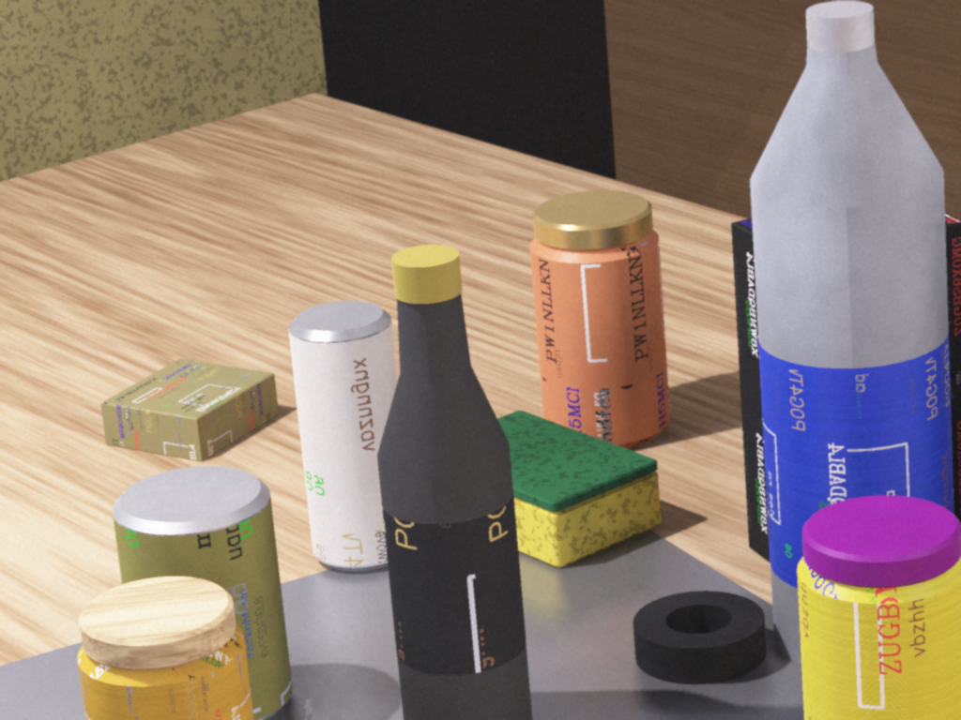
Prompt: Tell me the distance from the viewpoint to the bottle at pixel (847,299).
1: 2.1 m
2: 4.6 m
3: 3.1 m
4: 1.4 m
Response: 4: 1.4 m

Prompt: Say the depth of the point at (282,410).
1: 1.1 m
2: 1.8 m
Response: 2: 1.8 m

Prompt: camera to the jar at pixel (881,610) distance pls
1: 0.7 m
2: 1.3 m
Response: 2: 1.3 m

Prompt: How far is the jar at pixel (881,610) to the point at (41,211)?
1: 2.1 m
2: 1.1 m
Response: 2: 1.1 m

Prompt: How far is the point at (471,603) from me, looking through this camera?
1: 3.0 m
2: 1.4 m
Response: 2: 1.4 m

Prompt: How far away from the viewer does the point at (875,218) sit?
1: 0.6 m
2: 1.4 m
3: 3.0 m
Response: 2: 1.4 m

